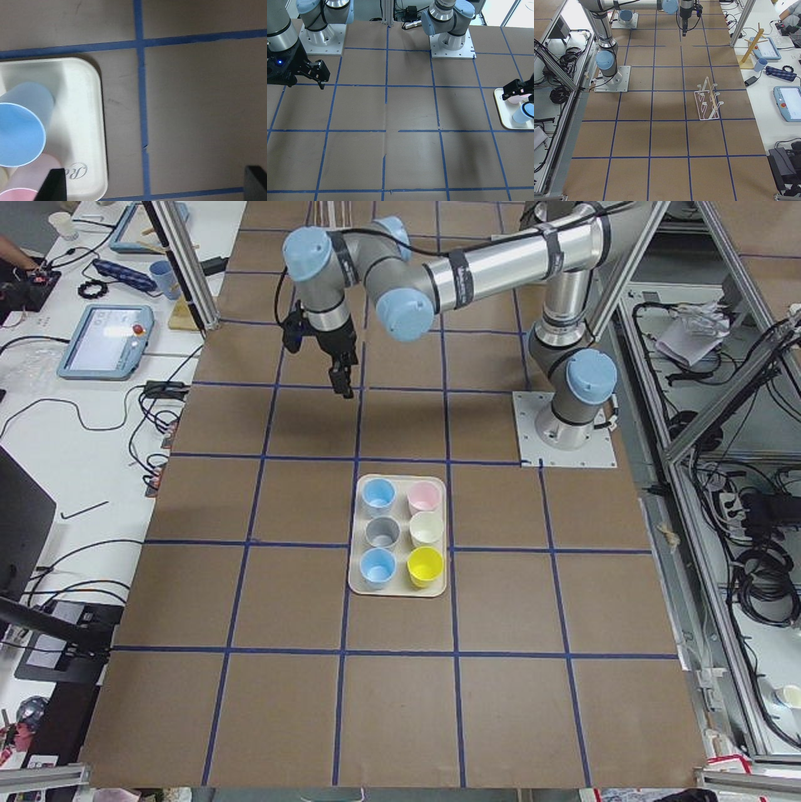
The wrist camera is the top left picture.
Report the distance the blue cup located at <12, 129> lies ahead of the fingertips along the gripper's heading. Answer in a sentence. Ignoring sideways offset, the blue cup located at <12, 129> is ahead of the fingertips along the gripper's axis by 7.8 in.
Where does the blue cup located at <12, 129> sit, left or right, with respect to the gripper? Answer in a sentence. In this image, the blue cup located at <12, 129> sits on the gripper's left.
